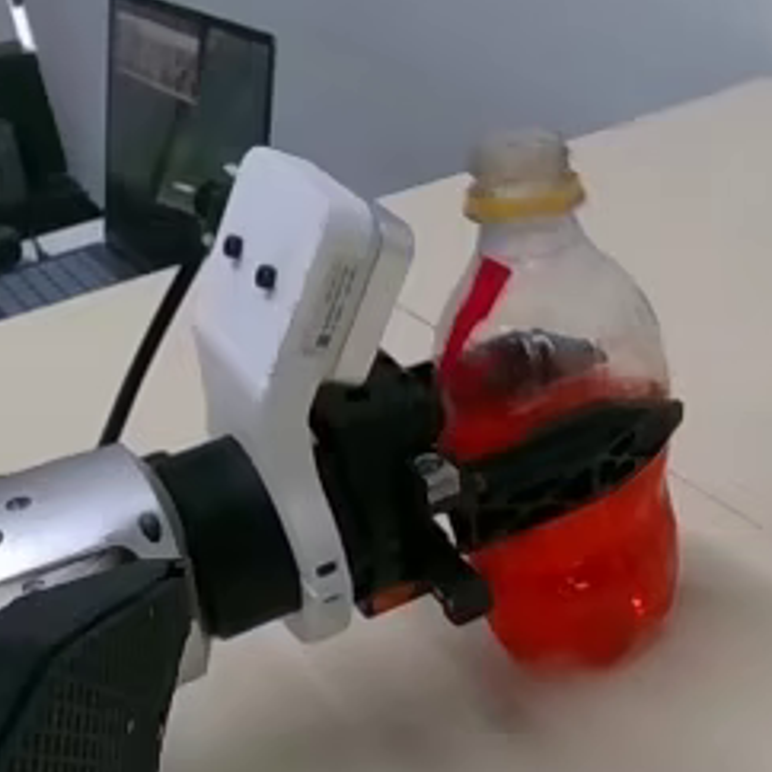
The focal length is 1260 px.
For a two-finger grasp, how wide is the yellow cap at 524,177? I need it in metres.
0.025 metres
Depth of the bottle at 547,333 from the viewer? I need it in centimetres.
30.9 centimetres
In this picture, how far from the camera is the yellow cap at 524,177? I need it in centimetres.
30.4 centimetres
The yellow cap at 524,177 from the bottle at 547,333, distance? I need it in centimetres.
3.8 centimetres
